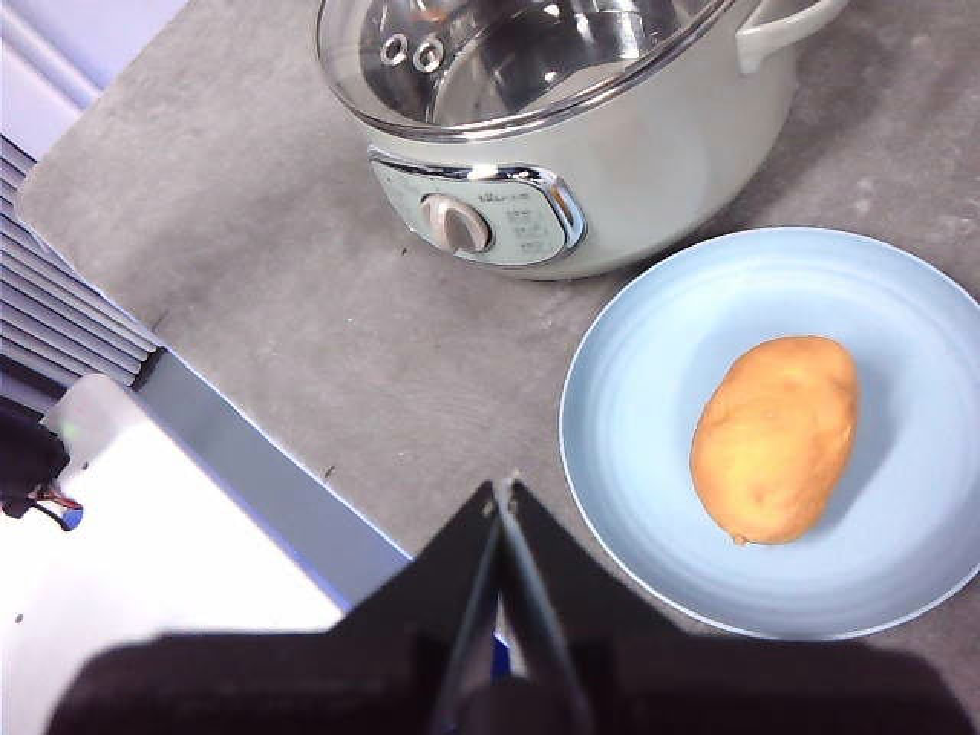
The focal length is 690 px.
Q1. So how far away from us is the plate at (893, 547) in this picture?
[A] 0.151 meters
[B] 0.295 meters
A1. B

Q2. The potato at (777, 427) and the knob at (457, 228): which is further from the camera?
[A] the potato
[B] the knob
A2. B

Q3. Guess how far the lid at (450, 69) is from the lens.
[A] 0.437 meters
[B] 0.739 meters
[C] 0.258 meters
A3. A

Q4. What does the potato at (777, 427) measure lengthwise?
[A] 0.092 meters
[B] 0.044 meters
A4. A

